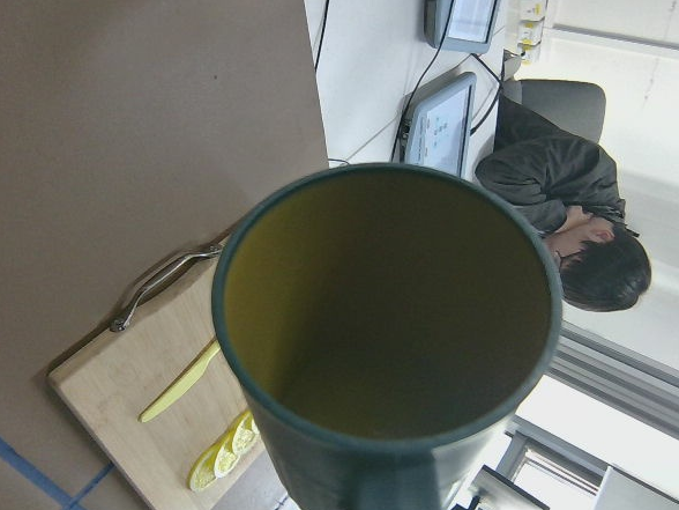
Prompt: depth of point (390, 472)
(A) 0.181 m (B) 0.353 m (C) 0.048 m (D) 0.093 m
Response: (D) 0.093 m

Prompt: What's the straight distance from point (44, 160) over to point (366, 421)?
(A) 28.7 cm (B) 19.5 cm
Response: (A) 28.7 cm

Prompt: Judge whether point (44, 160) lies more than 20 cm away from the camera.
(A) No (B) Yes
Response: (B) Yes

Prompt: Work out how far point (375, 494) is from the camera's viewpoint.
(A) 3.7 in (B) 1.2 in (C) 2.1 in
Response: (A) 3.7 in

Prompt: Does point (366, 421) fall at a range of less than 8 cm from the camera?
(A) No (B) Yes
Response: (A) No

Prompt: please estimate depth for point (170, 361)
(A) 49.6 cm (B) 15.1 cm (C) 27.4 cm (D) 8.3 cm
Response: (A) 49.6 cm

